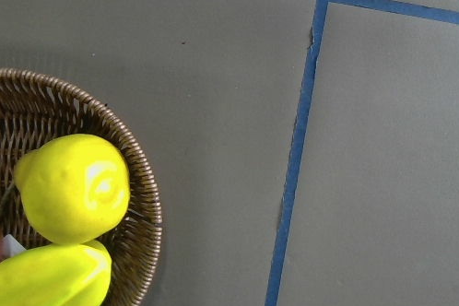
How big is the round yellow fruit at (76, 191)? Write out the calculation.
Physical span: about 7.3 cm
Endpoints: (58, 138), (92, 237)
Span in the image = sqrt((92 - 58)^2 + (237 - 138)^2) = 105 px
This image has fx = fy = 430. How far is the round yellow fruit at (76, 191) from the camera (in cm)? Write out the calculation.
Distance from the camera = focal length * physical span / span in the image = 430 * 7.3 / 105 = 29.9 cm
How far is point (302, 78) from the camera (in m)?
0.363
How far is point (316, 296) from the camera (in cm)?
37.3
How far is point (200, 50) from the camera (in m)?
0.358
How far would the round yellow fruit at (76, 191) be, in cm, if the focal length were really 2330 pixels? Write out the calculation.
Distance from the camera = focal length * physical span / span in the image = 2330 * 7.3 / 105 = 162.0 cm
